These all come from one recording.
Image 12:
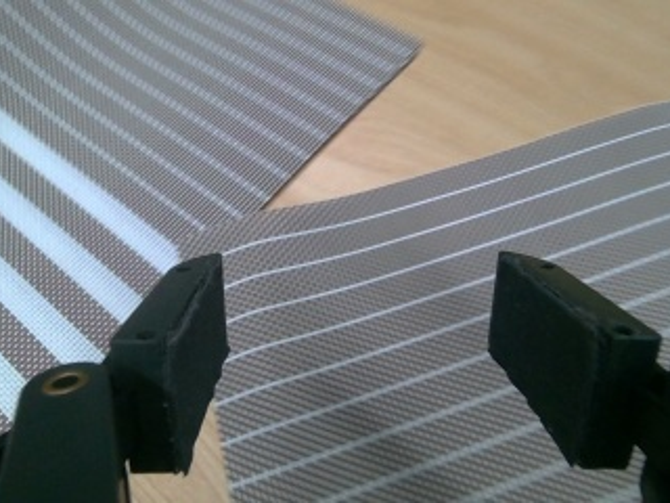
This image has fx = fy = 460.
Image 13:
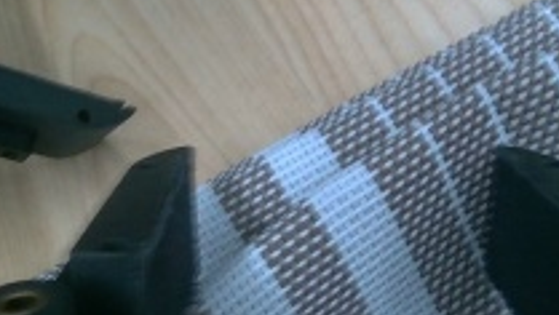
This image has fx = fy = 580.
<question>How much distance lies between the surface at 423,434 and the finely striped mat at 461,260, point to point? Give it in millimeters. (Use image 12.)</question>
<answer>63 millimeters</answer>
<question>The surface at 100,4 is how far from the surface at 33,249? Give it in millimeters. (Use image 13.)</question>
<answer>71 millimeters</answer>
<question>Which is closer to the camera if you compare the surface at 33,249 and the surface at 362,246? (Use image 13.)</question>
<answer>the surface at 362,246</answer>
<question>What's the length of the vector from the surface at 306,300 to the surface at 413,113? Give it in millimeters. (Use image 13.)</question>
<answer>37 millimeters</answer>
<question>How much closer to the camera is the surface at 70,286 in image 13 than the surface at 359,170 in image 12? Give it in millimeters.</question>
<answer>121 millimeters</answer>
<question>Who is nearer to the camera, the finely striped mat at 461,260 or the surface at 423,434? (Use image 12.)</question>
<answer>the surface at 423,434</answer>
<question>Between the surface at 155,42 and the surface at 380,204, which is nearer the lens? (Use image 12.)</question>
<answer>the surface at 380,204</answer>
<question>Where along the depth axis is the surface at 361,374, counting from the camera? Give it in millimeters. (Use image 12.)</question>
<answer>154 millimeters</answer>
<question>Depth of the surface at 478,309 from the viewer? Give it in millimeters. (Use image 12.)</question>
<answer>163 millimeters</answer>
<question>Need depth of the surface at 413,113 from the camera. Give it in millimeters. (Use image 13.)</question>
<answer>102 millimeters</answer>
